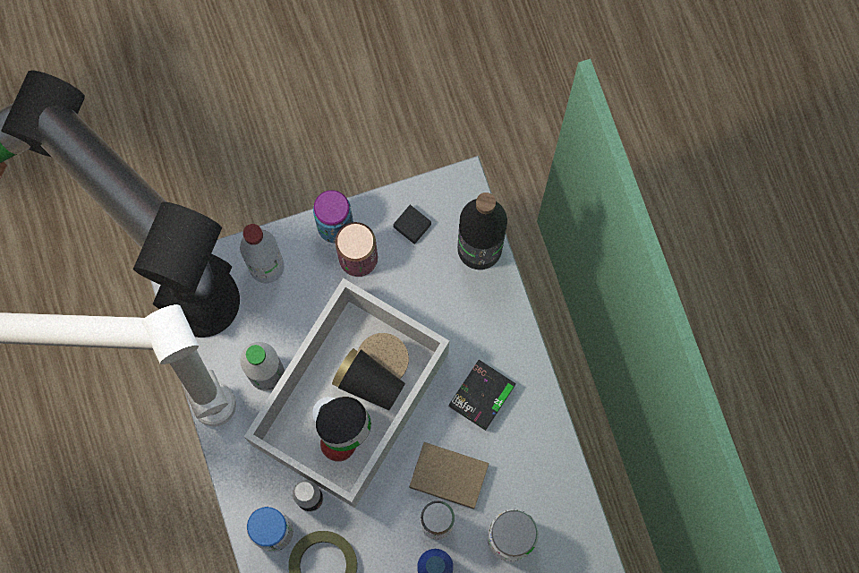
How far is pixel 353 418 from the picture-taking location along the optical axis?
8.658ft

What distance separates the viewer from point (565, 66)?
359.6cm

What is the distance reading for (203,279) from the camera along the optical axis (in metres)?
2.501

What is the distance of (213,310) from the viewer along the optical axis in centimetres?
265.1

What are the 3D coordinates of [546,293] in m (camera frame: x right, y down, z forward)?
(0.246, 0.014, 3.490)

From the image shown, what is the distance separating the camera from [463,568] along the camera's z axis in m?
2.694

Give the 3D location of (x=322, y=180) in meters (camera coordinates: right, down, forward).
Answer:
(-0.229, -0.227, 3.541)

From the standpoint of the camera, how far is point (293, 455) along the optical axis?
2.729 metres

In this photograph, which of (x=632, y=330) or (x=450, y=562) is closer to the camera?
(x=450, y=562)

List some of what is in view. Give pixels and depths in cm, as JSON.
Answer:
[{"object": "jar", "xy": [513, 535], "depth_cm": 258.8}, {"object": "can", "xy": [356, 249], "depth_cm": 268.0}]

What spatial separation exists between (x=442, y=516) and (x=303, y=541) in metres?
0.251

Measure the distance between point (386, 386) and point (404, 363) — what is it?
0.074 metres

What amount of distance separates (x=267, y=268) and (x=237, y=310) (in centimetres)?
12.2

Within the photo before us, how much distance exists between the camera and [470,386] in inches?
107.40

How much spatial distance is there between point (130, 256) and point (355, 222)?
3.155 ft

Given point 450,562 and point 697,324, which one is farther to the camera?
point 697,324

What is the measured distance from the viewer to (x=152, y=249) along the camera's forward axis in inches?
92.15

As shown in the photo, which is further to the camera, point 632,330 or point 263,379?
point 632,330
